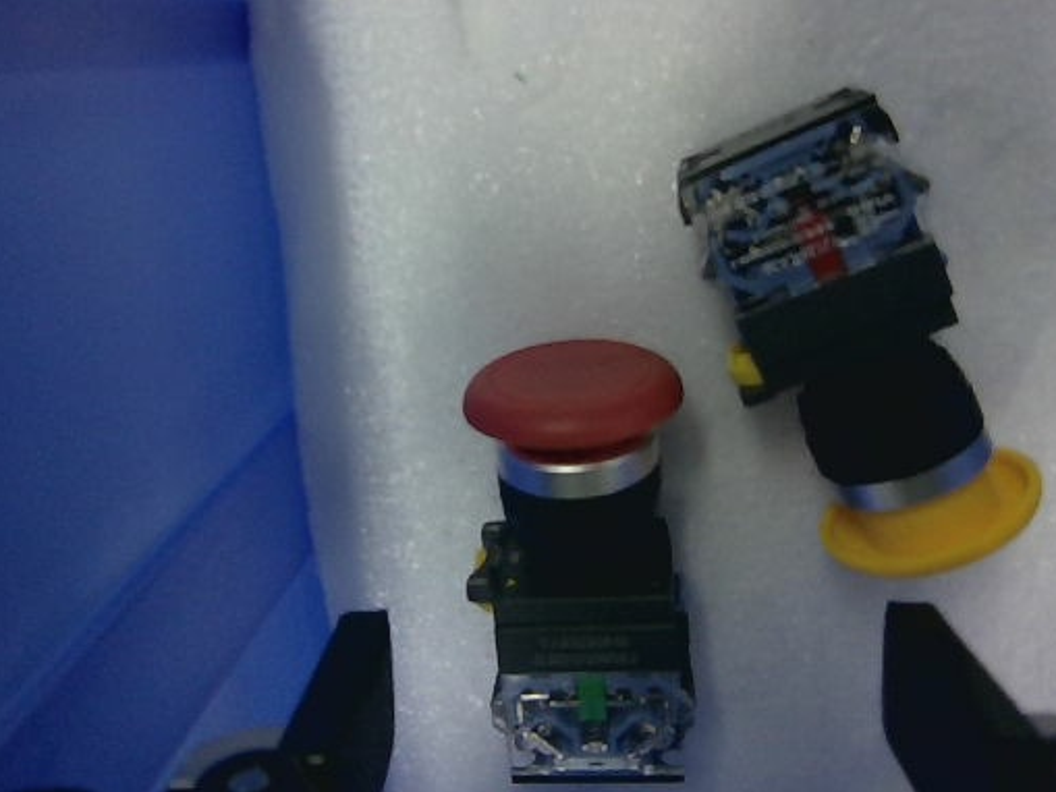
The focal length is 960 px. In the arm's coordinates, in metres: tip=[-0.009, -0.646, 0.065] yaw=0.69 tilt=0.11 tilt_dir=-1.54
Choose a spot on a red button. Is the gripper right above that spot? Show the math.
Red button: pixel (563, 394)
Spot straight below the gripper: (631, 568)
Offset right in the image ~ -0.012 m
Offset up in the image ~ 0.034 m
Image right, in the arm's axes = (cos(yaw), sin(yaw)) = (cos(0.69), sin(0.69)) = (0.771, 0.637)
Image up, in the arm's axes = (-sin(yaw), cos(yaw)) = (-0.637, 0.771)
Move = offset right * image right + offset up * image up = -0.012 * (0.771, 0.637) + 0.034 * (-0.637, 0.771) = (-0.031, 0.019) m
Target = tip + move = (-0.009, -0.646) + (-0.031, 0.019) = (-0.040, -0.627) m
Distance to move = sqrt((-0.031)**2 + 0.019**2) = 0.036 m
Lined up (within 0.02 m)? 0.036 >= 0.02, so no
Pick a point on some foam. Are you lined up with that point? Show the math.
Foam: pixel (521, 1)
Spot straight below the gripper: (631, 568)
Offset right in the image ~ -0.022 m
Offset up in the image ~ 0.109 m
Image right, in the arm's axes = (cos(yaw), sin(yaw)) = (cos(0.69), sin(0.69)) = (0.771, 0.637)
Image up, in the arm's axes = (-sin(yaw), cos(yaw)) = (-0.637, 0.771)
Move = offset right * image right + offset up * image up = -0.022 * (0.771, 0.637) + 0.109 * (-0.637, 0.771) = (-0.086, 0.070) m
Target = tip + move = (-0.009, -0.646) + (-0.086, 0.070) = (-0.095, -0.576) m
Distance to move = sqrt((-0.086)**2 + 0.070**2) = 0.111 m
Lined up (within 0.02 m)? 0.111 >= 0.02, so no
